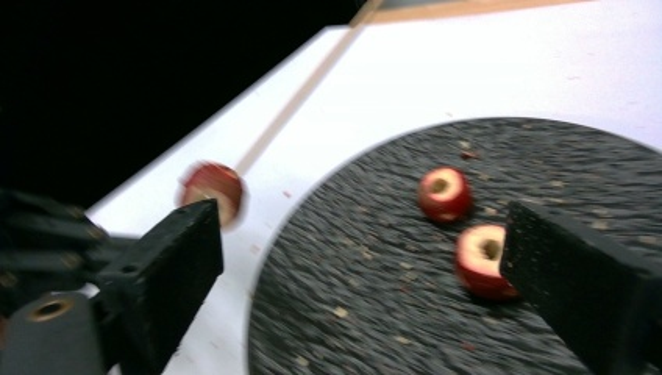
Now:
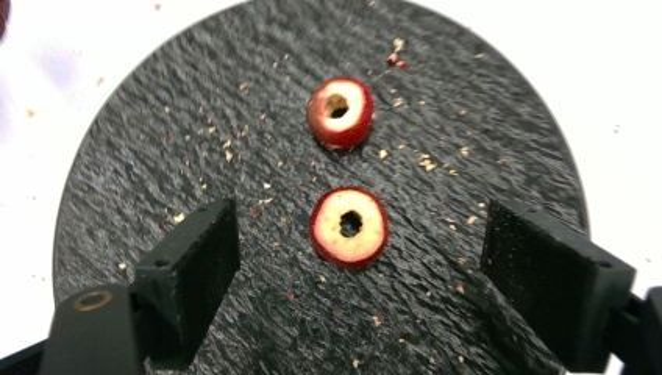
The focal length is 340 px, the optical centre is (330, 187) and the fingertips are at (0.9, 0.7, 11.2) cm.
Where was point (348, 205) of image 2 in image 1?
[482, 237]
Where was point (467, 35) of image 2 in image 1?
[514, 120]
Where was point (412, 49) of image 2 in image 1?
[477, 143]
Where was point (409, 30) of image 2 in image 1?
[469, 134]
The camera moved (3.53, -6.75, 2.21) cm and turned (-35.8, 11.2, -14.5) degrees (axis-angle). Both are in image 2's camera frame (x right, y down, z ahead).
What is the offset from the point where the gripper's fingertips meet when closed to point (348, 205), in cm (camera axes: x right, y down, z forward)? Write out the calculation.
Same point in image 1: (482, 237)
Lens distortion: small
With the camera's turn undone = (482, 237) rotated by (35.8, -11.2, 14.5) degrees = (426, 48)
Parallax in y = 48 - 205 = -157 px
Pixels from centre = 48 - 187 = -139 px
Depth = (focal length * move down - pixels from centre * move ahead) / parallax = (340 * (-6.75) - (-139) * 2.21) / (-157) = (-2295 - (-307.19)) / (-157) = -1987.81 / (-157) = 12.7 cm
Right of the camera = (x - centre x) * depth / focal length = (348 - 330) * 12.7 / 340 = 0.7 cm
Down from the camera = (y - centre y) * depth / focal length = (205 - 187) * 12.7 / 340 = 0.7 cm
From the fingertips = (right, down, depth) - fingertips = (0.7, 0.7, 12.7) - (0.9, 0.7, 11.2) = (-0.2, 0.0, 1.5) cm
Between the fingers? maybe
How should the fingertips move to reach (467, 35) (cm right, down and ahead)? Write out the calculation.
Same point in image 1: (514, 120)
Lens distortion: small
With the camera's turn undone = (514, 120) rotated by (35.8, -11.2, 14.5) degrees = (523, -85)
Parallax in y = -85 - 35 = -120 px
Pixels from centre = -85 - 187 = -272 px
Depth = (focal length * move down - pixels from centre * move ahead) / parallax = (340 * (-6.75) - (-272) * 2.21) / (-120) = (-2295 - (-601.12)) / (-120) = -1693.88 / (-120) = 14.1 cm
Right of the camera = (x - centre x) * depth / focal length = (467 - 330) * 14.1 / 340 = 5.7 cm
Down from the camera = (y - centre y) * depth / focal length = (35 - 187) * 14.1 / 340 = -6.3 cm
From the fingertips = (right, down, depth) - fingertips = (5.7, -6.3, 14.1) - (0.9, 0.7, 11.2) = (4.8, -7.0, 2.9) cm
Between the fingers? no
